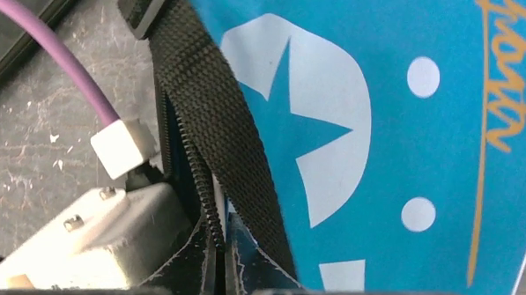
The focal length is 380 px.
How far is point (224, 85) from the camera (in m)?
0.11
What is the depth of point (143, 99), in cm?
29.9
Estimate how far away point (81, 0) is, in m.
0.32
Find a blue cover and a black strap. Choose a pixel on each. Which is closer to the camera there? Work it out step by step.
Blue cover: at (411, 66), depth ≈ 19.9 cm
Black strap: at (193, 72), depth ≈ 10.5 cm
Compare the depths: 10.5 < 19.9
Answer: black strap
